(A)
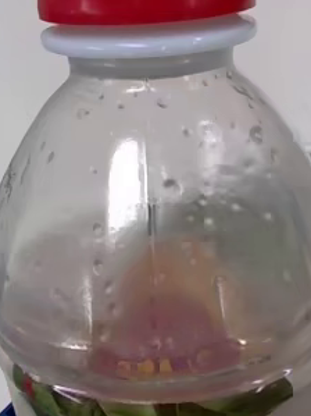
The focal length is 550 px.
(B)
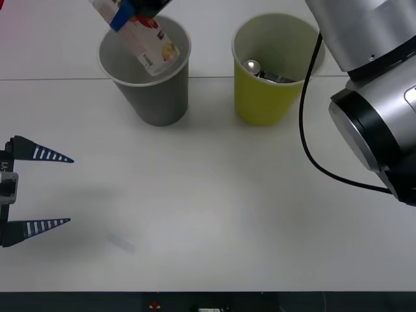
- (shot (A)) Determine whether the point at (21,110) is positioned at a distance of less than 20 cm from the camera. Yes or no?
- No.
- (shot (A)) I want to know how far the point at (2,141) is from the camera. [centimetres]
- 59.8 cm.
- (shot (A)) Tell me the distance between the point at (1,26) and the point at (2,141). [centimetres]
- 15.6 cm.
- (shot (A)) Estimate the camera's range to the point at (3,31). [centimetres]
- 65.5 cm.
